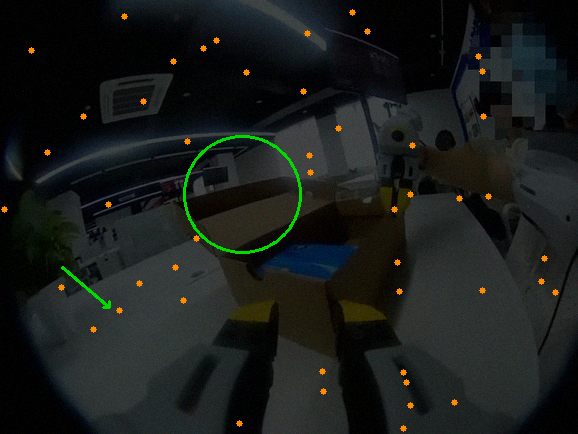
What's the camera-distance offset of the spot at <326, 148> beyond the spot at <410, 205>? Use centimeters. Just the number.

407.6

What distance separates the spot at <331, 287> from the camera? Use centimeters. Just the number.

12.0

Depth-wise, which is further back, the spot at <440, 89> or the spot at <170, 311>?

spot at <440, 89>

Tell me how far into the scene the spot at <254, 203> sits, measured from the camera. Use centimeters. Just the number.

40.0

